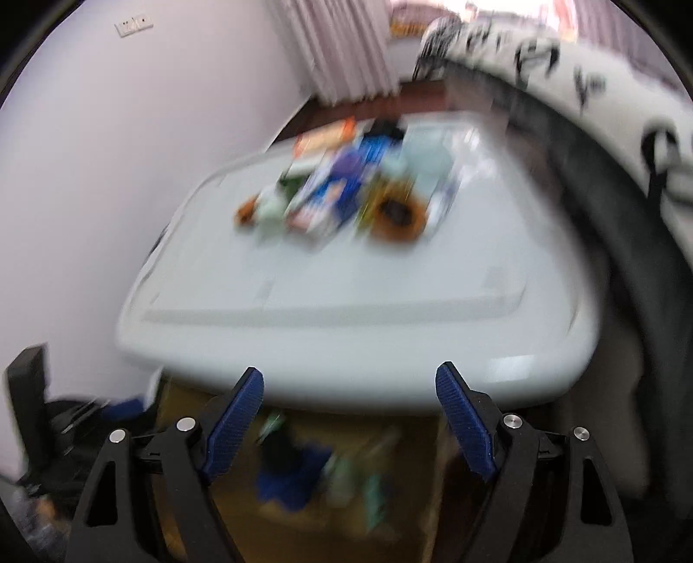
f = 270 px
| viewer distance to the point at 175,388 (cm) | 31 |
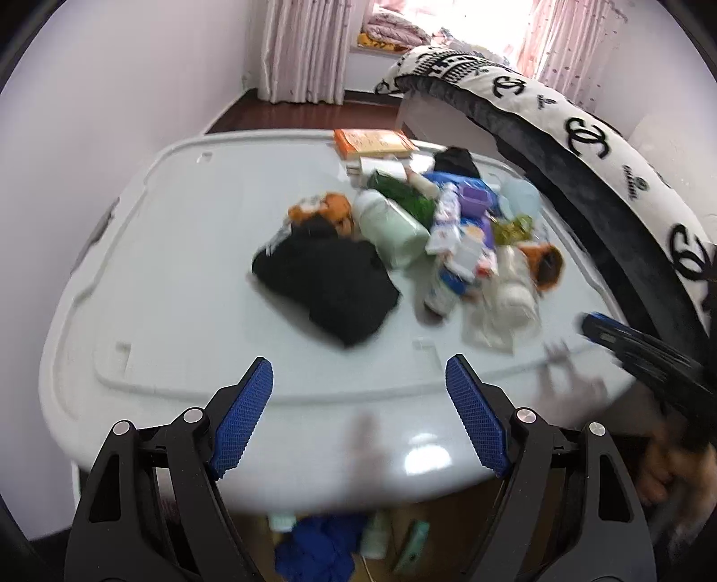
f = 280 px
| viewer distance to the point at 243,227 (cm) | 24 |
